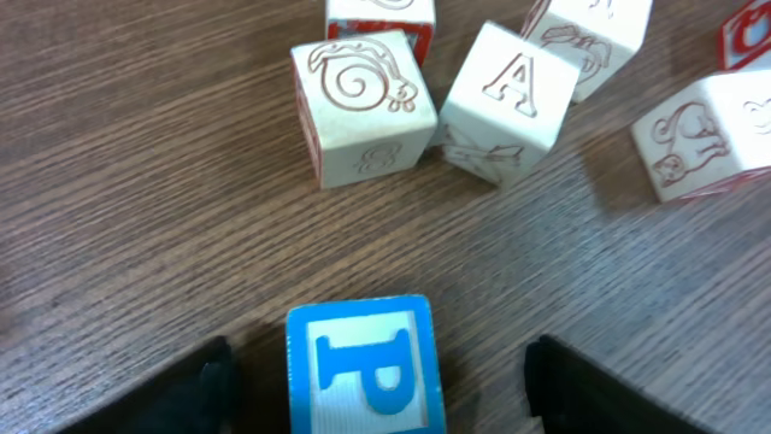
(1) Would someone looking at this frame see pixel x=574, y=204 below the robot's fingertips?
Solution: no
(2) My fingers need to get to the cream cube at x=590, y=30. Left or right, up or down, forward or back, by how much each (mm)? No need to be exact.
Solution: right by 62 mm, up by 72 mm and forward by 58 mm
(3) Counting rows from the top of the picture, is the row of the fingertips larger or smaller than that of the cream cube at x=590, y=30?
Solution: larger
